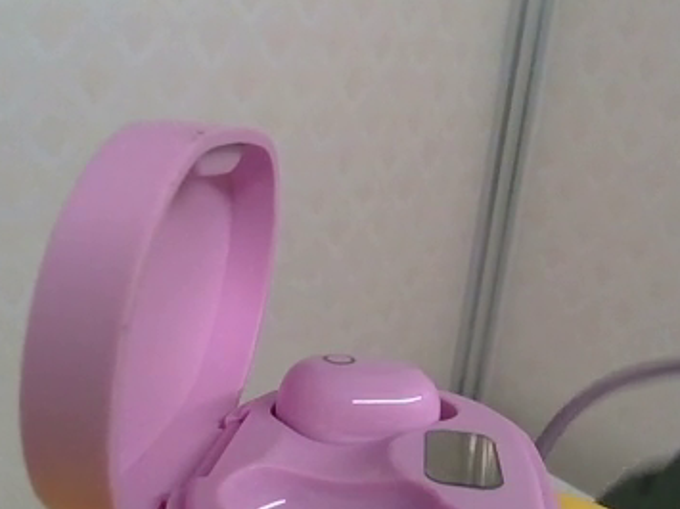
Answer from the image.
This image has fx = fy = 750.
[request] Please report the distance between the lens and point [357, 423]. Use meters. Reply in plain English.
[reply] The depth of point [357, 423] is 0.089 meters.
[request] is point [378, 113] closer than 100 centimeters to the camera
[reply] Yep
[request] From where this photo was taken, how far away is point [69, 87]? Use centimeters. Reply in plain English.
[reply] The camera is separated from point [69, 87] by 53.3 centimeters.
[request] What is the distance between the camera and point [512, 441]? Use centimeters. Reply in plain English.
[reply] From the viewpoint of this photo, point [512, 441] is 8.9 centimeters away.
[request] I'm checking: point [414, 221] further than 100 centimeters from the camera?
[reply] Nope
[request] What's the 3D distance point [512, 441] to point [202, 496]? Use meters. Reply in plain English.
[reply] Between point [512, 441] and point [202, 496], the distance is 0.038 meters.
